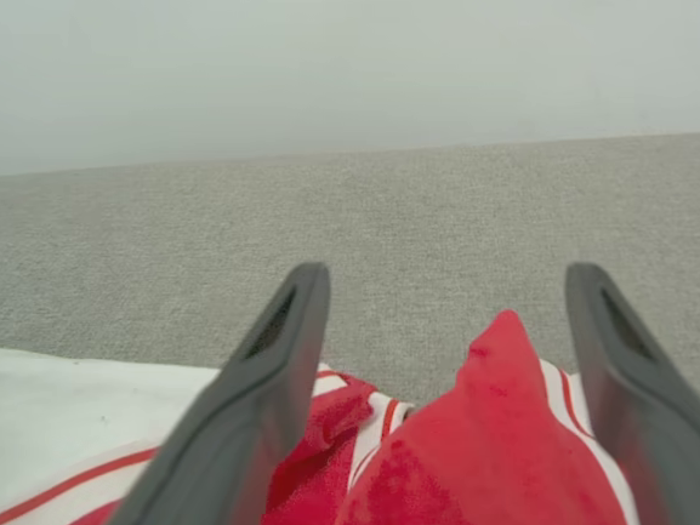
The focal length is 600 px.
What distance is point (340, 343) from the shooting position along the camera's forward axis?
29.1 cm

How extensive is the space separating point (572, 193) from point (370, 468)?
10.36 inches

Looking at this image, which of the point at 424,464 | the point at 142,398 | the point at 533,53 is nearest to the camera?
the point at 424,464

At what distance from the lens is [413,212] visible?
1.230 ft

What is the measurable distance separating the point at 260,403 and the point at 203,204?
36.0 centimetres

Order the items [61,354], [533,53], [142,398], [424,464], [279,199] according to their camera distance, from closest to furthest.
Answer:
1. [424,464]
2. [142,398]
3. [61,354]
4. [279,199]
5. [533,53]

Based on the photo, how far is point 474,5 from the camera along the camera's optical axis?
551mm

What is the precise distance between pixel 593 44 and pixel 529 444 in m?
0.505

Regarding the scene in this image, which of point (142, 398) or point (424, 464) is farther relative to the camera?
point (142, 398)

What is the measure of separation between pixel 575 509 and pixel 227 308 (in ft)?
0.699

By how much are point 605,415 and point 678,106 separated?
61.0 centimetres

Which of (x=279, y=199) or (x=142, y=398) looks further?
(x=279, y=199)

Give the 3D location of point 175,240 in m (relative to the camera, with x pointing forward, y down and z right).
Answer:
(0.390, -0.014, -0.108)

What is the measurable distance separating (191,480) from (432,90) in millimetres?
582

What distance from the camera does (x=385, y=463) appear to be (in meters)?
0.171

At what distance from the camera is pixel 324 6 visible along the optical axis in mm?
575

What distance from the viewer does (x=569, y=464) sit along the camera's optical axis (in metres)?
0.171

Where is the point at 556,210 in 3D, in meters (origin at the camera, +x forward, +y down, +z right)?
(0.355, -0.033, 0.128)

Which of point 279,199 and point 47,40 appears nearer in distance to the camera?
point 279,199

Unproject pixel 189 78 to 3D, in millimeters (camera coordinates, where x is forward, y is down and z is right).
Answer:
(640, -193, -165)

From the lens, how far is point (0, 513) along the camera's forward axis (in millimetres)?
206

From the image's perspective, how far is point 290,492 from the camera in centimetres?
22.2

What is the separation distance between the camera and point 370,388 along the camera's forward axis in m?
0.246
